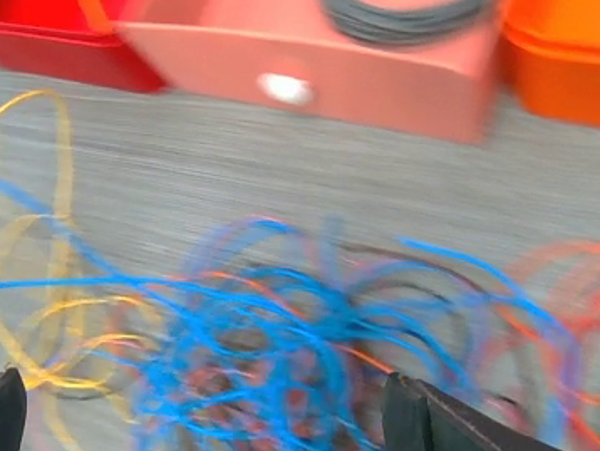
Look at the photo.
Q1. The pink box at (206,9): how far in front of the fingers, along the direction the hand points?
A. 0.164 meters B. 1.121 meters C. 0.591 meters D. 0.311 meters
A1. D

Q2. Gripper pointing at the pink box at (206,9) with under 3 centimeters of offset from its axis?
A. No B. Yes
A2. A

